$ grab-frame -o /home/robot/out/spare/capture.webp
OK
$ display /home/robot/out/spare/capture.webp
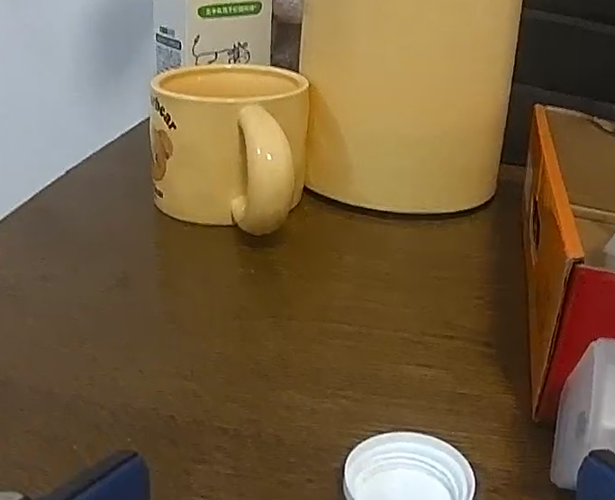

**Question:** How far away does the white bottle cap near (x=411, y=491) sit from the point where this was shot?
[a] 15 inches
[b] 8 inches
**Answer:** [b] 8 inches

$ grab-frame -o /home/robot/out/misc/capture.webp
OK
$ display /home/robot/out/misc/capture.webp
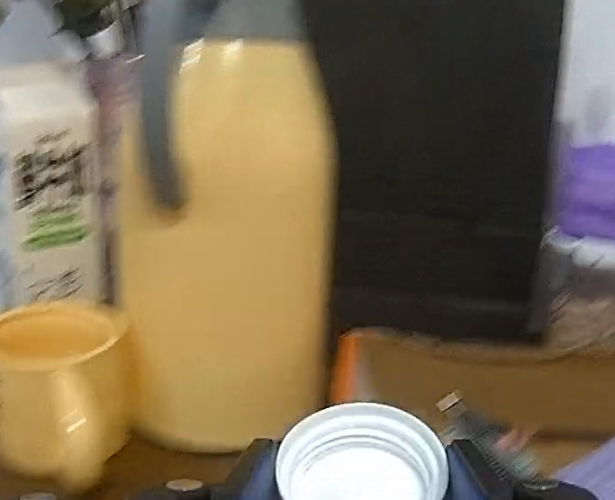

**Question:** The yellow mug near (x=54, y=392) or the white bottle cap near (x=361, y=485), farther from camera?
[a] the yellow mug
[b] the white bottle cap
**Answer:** [a] the yellow mug

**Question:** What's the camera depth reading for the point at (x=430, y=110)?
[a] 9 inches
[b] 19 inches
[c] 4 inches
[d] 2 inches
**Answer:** [b] 19 inches

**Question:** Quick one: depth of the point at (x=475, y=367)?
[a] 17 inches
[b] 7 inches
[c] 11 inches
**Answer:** [a] 17 inches

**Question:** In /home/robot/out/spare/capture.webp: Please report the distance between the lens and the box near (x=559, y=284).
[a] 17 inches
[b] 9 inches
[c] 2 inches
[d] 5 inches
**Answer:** [b] 9 inches

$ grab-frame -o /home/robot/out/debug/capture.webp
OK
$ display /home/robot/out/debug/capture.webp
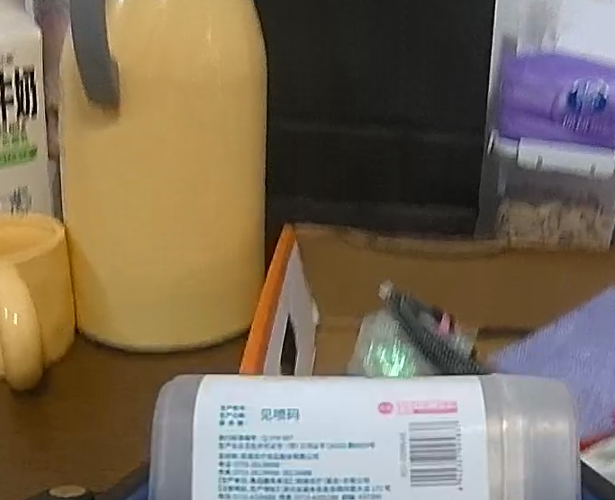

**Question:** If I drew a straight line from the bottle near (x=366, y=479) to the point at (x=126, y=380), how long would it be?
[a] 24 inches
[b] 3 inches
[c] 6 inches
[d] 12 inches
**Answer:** [d] 12 inches

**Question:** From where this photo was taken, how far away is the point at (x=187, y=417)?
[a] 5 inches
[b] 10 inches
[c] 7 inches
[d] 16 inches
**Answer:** [a] 5 inches

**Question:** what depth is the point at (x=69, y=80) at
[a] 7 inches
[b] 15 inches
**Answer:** [b] 15 inches

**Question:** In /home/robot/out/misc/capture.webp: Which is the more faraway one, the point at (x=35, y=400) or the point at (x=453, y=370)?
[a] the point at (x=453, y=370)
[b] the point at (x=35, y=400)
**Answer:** [a] the point at (x=453, y=370)

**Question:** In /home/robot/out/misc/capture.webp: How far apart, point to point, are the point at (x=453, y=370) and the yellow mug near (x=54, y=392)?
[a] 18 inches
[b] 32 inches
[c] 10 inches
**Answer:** [c] 10 inches

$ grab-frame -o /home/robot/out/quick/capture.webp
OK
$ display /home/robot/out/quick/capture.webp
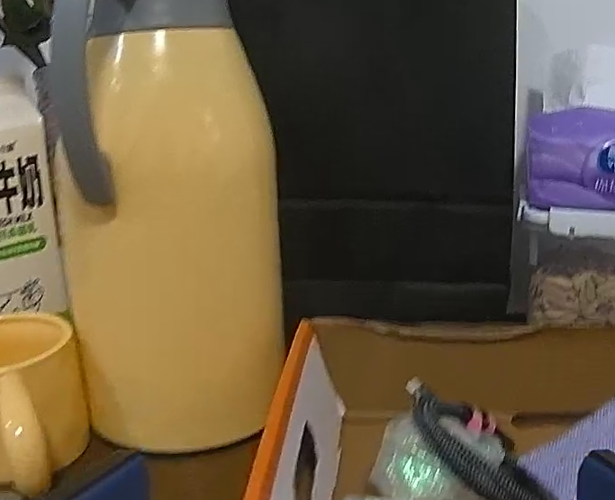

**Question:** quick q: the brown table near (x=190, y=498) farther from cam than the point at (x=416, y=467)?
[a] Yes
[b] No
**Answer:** [a] Yes

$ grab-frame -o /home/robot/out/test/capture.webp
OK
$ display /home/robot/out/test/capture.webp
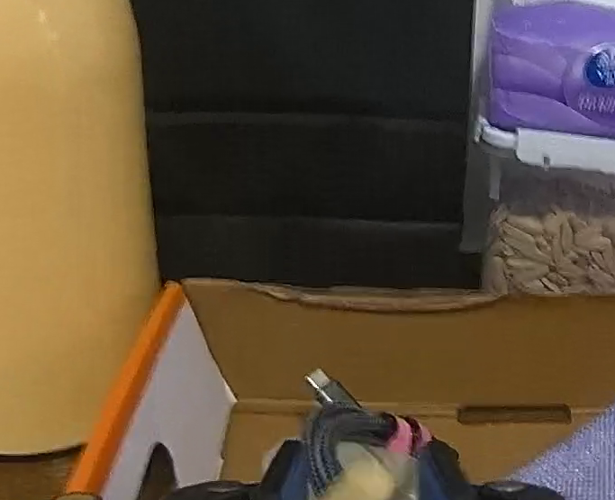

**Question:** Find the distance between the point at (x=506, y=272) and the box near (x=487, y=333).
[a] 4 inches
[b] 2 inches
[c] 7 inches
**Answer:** [a] 4 inches

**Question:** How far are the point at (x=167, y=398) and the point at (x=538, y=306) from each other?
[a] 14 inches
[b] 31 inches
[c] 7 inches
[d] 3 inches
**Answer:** [c] 7 inches

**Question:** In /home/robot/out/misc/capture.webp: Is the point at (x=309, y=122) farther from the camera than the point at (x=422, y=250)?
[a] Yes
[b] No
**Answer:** [b] No

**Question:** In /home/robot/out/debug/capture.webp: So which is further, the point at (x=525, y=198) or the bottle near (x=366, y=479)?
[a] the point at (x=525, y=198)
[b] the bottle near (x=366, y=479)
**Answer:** [a] the point at (x=525, y=198)

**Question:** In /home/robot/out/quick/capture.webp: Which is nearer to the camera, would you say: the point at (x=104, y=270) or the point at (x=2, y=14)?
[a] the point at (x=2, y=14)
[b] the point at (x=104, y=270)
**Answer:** [b] the point at (x=104, y=270)

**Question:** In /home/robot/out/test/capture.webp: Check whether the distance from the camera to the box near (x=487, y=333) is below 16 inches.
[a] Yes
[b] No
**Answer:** [a] Yes

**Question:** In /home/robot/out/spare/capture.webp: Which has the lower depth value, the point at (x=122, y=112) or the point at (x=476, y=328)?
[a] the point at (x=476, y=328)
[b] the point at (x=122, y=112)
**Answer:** [a] the point at (x=476, y=328)

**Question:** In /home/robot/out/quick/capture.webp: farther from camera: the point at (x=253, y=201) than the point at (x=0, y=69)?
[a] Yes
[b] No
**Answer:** [b] No

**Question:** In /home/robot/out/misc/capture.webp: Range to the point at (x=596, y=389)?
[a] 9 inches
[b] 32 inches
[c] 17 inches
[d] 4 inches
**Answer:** [c] 17 inches

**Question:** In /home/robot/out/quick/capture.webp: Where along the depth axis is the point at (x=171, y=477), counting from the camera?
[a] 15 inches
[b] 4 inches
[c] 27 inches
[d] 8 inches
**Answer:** [a] 15 inches

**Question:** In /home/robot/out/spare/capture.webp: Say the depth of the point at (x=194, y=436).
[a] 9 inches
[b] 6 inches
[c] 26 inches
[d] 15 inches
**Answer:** [a] 9 inches

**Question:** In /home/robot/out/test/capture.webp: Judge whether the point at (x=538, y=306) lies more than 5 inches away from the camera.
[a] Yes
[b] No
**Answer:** [a] Yes

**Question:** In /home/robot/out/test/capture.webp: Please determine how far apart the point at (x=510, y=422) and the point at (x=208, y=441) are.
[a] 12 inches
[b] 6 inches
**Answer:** [b] 6 inches

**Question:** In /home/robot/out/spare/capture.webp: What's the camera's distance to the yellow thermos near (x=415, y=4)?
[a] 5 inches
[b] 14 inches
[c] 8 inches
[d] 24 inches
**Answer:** [b] 14 inches

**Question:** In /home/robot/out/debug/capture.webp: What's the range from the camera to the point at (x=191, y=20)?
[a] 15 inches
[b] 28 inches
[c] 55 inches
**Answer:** [a] 15 inches

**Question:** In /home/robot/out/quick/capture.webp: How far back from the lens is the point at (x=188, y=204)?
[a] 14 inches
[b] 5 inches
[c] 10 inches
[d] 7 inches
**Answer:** [a] 14 inches

